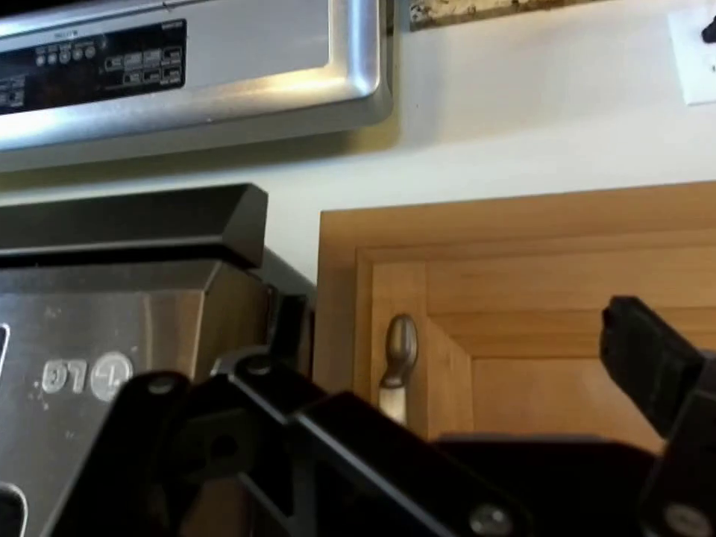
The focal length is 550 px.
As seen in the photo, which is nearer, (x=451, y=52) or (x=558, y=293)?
(x=558, y=293)

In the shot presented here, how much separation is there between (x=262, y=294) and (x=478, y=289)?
10.6 cm

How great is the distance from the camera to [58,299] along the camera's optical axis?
23.0 cm

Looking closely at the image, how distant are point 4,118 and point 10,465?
1.952 ft

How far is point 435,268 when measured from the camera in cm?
28.0

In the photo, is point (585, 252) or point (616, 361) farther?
point (585, 252)

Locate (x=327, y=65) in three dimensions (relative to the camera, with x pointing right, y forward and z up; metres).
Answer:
(-0.031, 0.553, 0.205)

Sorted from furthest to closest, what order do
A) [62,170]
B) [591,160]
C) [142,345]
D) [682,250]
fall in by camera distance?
[62,170], [591,160], [682,250], [142,345]

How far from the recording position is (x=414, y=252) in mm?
292

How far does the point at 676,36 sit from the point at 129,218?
614 millimetres

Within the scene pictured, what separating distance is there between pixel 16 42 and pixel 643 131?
0.74 meters

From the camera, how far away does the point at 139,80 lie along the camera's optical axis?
610mm

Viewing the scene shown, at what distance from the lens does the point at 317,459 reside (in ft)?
0.30

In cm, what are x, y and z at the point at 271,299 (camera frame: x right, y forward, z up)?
(-4.1, 26.0, -1.5)

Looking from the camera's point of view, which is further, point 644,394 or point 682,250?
point 682,250

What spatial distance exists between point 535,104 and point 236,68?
13.26 inches

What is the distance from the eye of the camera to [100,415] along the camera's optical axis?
8.07 inches

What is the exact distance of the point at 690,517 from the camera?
6.9cm

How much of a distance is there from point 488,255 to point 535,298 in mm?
32

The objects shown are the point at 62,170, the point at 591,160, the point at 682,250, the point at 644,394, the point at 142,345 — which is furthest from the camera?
the point at 62,170

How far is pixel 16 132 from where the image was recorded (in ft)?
2.13

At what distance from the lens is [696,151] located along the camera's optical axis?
570 mm

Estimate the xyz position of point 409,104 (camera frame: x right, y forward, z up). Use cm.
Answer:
(6.3, 67.8, 20.3)
